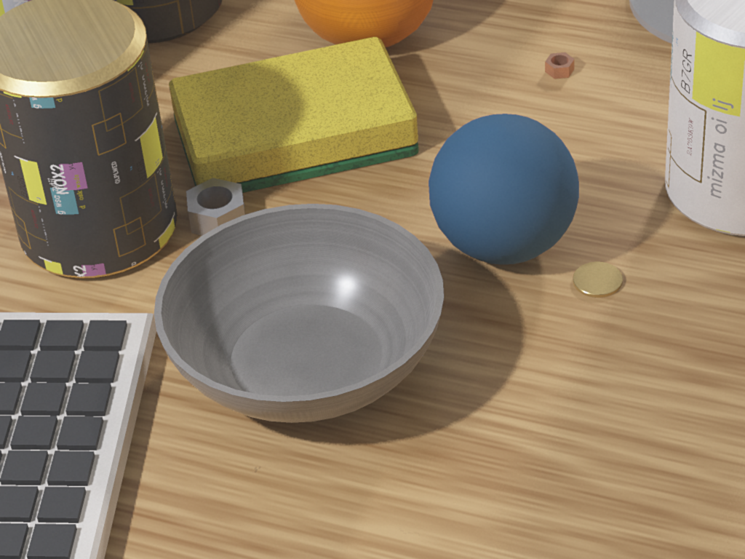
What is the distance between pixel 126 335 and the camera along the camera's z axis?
2.650 ft

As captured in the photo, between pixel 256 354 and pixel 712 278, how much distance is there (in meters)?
0.203

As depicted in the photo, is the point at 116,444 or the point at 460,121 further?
the point at 460,121

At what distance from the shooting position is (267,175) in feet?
2.926

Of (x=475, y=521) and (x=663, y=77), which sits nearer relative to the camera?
(x=475, y=521)

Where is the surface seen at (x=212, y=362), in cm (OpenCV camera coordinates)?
(-6.8, 3.5, 79.9)

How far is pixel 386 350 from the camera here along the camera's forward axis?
802 mm

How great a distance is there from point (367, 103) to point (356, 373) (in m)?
0.162

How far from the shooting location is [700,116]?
32.06 inches

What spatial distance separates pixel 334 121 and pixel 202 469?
0.668 feet

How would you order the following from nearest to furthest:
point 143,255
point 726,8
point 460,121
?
point 726,8
point 143,255
point 460,121

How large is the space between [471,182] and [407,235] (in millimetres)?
35

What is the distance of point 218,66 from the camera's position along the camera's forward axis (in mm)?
974

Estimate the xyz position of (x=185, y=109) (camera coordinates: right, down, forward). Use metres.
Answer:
(-0.090, -0.082, 0.906)

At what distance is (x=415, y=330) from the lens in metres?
0.795

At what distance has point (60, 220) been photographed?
83.0cm

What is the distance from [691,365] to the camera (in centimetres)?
79.3

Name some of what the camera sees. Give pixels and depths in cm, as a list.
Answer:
- bowl (300,311): 82.7 cm
- ball (503,188): 80.1 cm
